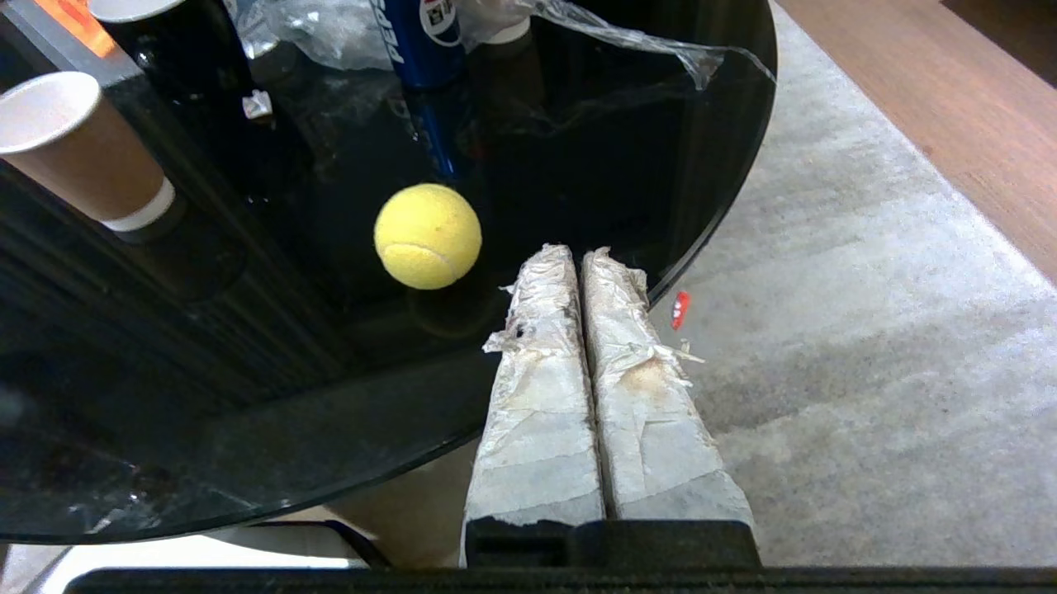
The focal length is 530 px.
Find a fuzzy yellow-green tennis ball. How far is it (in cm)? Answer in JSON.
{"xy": [427, 225], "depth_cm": 30.2}
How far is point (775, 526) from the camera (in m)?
0.63
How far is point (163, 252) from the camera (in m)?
0.39
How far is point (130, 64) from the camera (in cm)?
52.5
